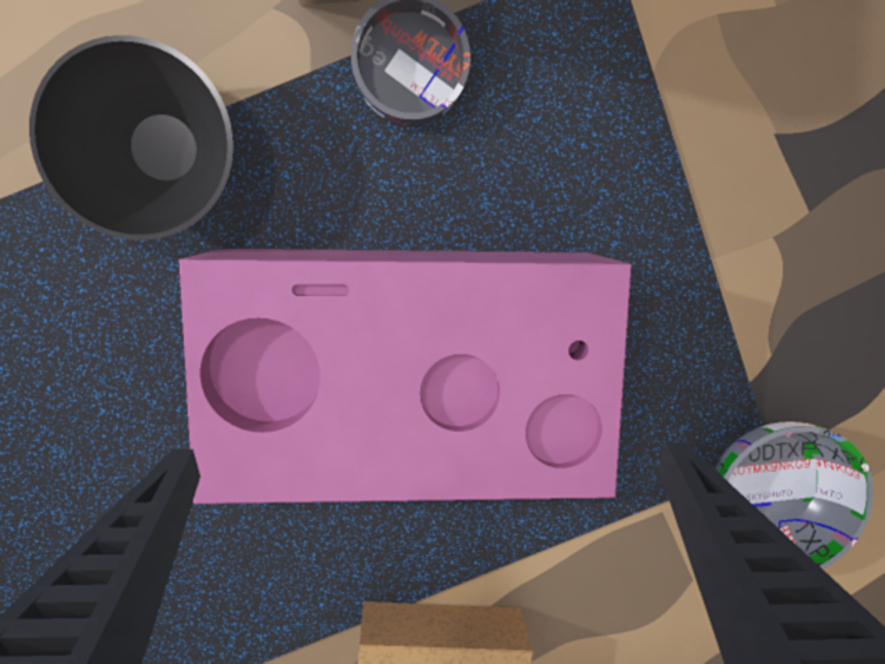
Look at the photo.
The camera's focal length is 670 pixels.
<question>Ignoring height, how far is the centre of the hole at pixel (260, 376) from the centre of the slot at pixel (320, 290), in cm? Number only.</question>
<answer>4.7</answer>
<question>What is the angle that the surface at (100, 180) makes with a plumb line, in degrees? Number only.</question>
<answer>36</answer>
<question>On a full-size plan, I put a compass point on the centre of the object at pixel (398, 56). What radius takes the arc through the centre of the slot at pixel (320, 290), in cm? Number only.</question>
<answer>11.2</answer>
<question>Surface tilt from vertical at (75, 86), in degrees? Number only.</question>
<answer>26</answer>
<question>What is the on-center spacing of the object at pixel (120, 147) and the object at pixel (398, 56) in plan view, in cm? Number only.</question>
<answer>13.0</answer>
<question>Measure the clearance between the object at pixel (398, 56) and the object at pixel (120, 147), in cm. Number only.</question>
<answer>6.1</answer>
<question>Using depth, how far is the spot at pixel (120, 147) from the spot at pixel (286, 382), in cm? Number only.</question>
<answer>14.5</answer>
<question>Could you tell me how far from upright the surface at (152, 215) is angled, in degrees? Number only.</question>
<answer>33</answer>
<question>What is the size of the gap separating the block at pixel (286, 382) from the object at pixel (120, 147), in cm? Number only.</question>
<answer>1.2</answer>
